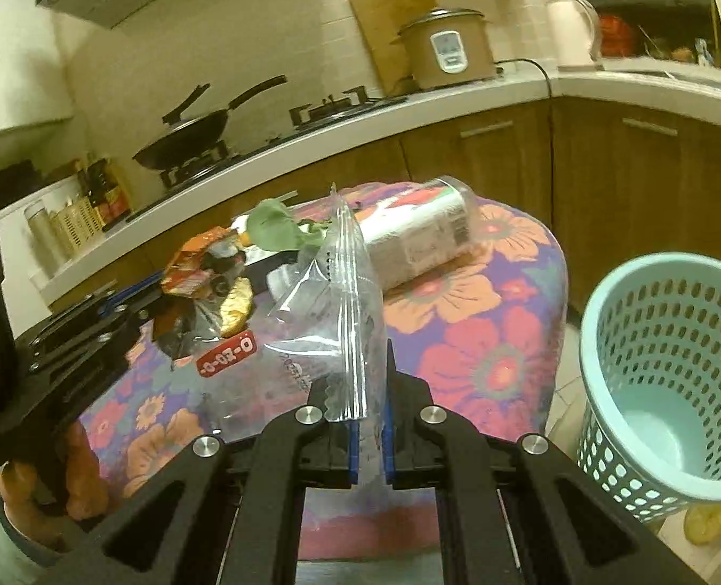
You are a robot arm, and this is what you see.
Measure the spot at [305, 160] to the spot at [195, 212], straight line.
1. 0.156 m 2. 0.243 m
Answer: 2
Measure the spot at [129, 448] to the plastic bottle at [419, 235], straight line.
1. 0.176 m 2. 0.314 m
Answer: 2
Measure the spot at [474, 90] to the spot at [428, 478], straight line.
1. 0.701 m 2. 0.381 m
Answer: 1
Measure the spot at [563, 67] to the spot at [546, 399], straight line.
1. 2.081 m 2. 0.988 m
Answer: 2
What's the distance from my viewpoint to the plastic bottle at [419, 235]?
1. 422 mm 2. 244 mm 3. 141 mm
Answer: 2
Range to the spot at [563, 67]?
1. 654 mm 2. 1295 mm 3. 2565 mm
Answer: 1
